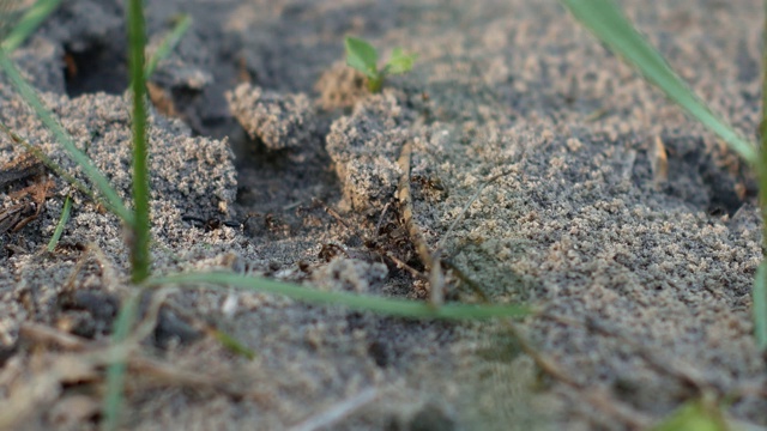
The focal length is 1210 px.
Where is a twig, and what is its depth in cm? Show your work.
Location: (416, 230)
Edge pixels: (403, 146), (439, 304)
Apparent span = √((439 - 403)² + (304 - 146)²) = 162 px
Physical span ≈ 3.0 cm
Distance = focal length × physical span / apparent span = 1210 × 3.0 / 162 = 22.4 cm
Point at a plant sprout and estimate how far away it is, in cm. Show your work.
Location: (370, 60)
Edge pixels: (346, 53), (409, 71)
Apparent span = √((409 - 346)² + (71 - 53)²) = 66 px
Physical span ≈ 1.5 cm
Distance = focal length × physical span / apparent span = 1210 × 1.5 / 66 = 27.5 cm
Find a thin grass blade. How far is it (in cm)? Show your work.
Location: (343, 298)
Edge pixels: (149, 280), (526, 313)
Apparent span = √((526 - 149)² + (313 - 280)²) = 378 px
Physical span ≈ 5.9 cm
Distance = focal length × physical span / apparent span = 1210 × 5.9 / 378 = 18.9 cm
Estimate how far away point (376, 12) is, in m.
0.360
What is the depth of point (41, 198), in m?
0.241
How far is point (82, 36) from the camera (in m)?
0.311
